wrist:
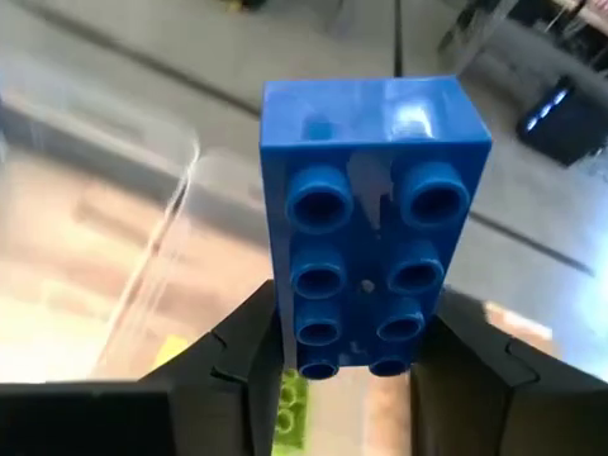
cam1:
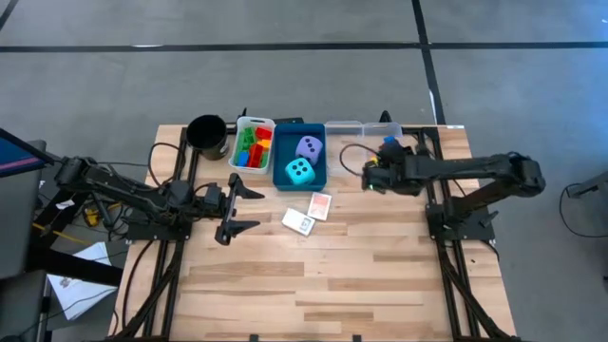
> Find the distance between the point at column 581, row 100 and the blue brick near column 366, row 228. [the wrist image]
3.46 meters
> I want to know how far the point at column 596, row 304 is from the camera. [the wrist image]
2.21 meters
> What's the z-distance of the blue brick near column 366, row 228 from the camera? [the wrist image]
0.07 meters
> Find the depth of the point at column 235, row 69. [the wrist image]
2.10 meters
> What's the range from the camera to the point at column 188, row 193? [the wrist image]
0.34 meters
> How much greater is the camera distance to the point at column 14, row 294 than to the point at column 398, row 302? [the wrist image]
0.18 meters
